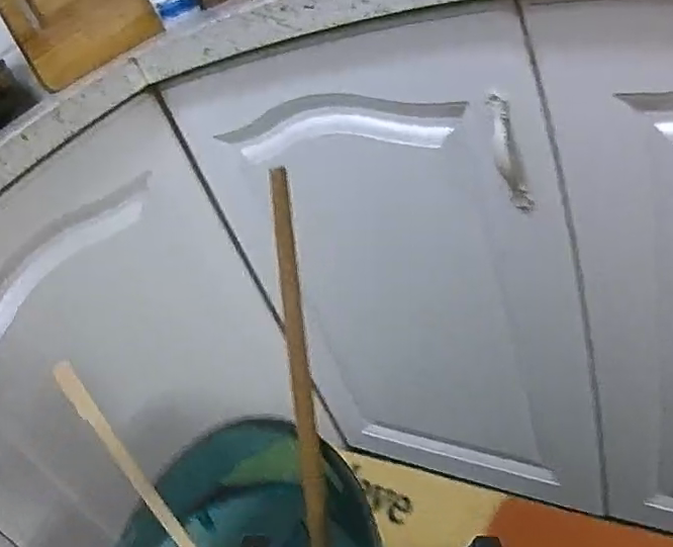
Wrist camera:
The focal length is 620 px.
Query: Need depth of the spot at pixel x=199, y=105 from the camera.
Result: Depth: 69.3 cm.
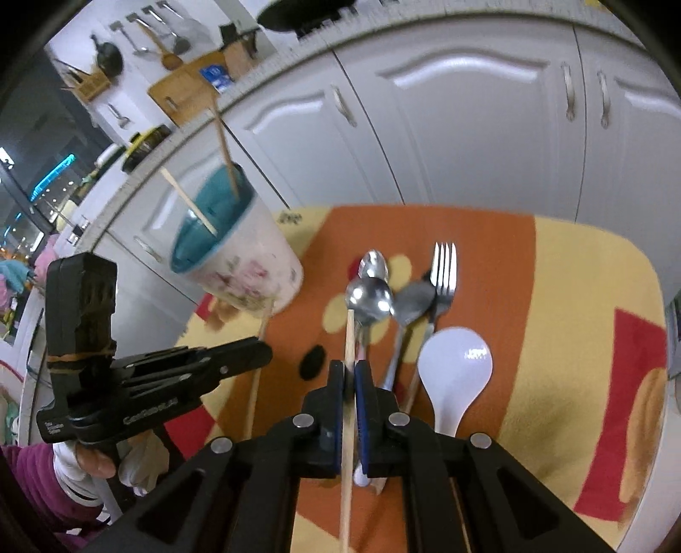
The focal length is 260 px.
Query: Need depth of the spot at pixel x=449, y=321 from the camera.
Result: Depth: 19.8 cm.
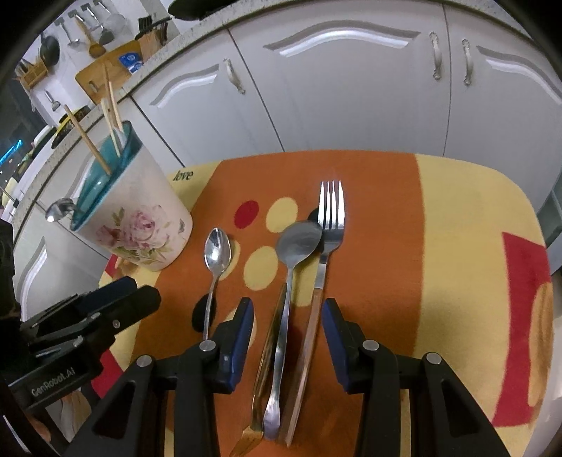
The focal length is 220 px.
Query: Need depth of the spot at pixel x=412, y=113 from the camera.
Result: Depth: 34.4 cm.
